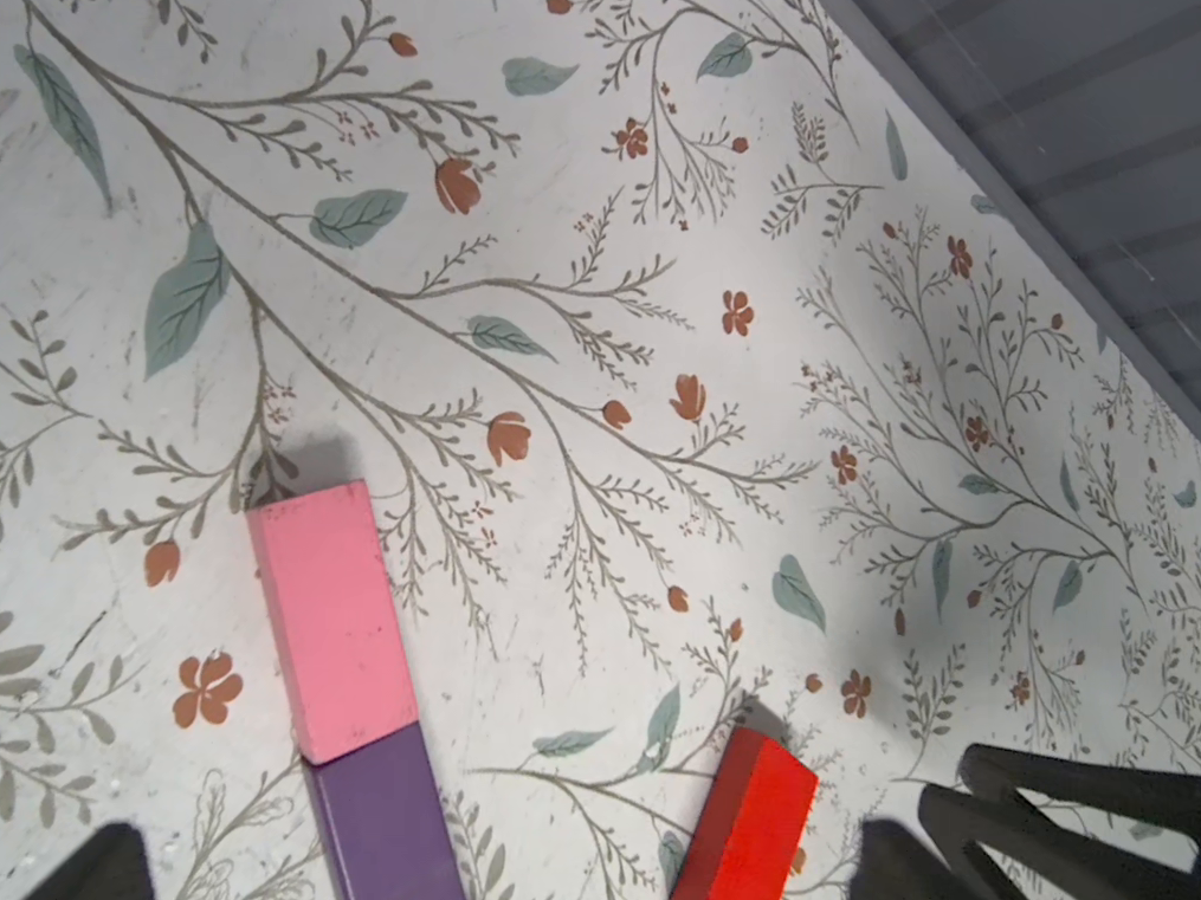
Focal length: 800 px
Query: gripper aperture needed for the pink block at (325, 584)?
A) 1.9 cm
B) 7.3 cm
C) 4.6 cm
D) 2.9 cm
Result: D) 2.9 cm
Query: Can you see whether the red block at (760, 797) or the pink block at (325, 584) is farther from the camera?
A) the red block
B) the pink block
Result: A) the red block
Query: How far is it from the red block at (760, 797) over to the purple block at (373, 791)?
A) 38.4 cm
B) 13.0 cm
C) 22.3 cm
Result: B) 13.0 cm
